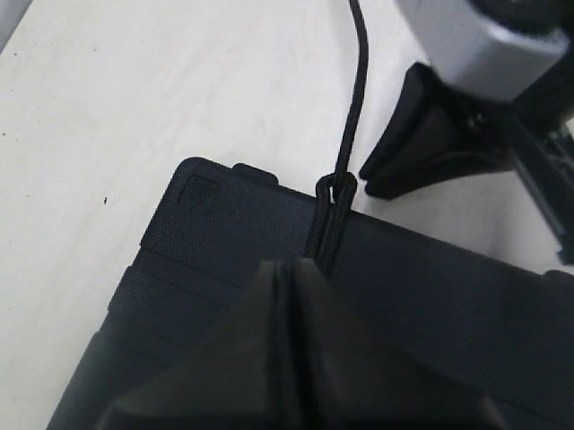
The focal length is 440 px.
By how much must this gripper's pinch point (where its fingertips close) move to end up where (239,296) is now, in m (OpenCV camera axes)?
(-0.025, 0.020, 0.106)

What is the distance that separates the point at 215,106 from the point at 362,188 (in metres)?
0.126

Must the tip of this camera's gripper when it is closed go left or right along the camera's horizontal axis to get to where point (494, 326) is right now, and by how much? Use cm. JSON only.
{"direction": "right", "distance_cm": 9.0}

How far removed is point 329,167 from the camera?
30.4cm

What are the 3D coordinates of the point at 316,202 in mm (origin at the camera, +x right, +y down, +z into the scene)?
(16, 4, 233)

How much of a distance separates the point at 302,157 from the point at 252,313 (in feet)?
0.749

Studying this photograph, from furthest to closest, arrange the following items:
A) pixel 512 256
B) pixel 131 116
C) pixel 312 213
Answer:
1. pixel 131 116
2. pixel 512 256
3. pixel 312 213

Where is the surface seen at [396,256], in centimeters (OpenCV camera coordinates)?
(5.3, 3.0, 21.1)

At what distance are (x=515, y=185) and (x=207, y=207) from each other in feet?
0.639

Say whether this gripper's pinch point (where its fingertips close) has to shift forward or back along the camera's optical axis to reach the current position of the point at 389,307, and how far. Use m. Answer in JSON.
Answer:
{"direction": "forward", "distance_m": 0.085}

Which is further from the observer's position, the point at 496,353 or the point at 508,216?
the point at 508,216

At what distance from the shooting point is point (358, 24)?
0.334 meters

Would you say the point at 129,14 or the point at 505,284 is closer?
the point at 505,284

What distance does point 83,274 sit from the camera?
30.5cm

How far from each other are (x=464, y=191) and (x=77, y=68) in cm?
30.8

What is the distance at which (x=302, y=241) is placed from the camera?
0.227 metres

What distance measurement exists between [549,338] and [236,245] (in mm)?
149

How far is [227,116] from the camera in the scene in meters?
0.326

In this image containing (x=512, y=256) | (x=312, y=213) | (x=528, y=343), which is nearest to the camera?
(x=528, y=343)

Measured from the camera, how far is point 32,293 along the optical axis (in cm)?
30.6

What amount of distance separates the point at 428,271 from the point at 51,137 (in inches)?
11.48

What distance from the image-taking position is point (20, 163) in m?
0.339

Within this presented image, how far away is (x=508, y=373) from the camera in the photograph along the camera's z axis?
7.44 inches

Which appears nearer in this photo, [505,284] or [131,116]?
[505,284]

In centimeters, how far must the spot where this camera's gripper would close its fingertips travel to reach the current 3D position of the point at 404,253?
10.7

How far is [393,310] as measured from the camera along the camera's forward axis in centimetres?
20.4

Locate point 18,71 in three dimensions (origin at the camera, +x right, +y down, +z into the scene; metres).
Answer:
(-0.219, -0.101, 0.365)
